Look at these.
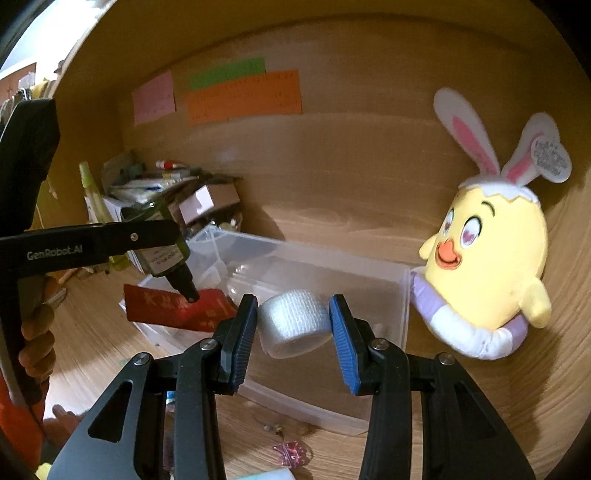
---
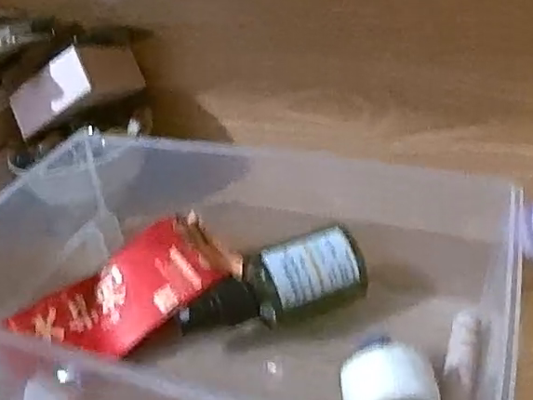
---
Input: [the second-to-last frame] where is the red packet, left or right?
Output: left
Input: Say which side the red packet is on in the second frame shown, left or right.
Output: left
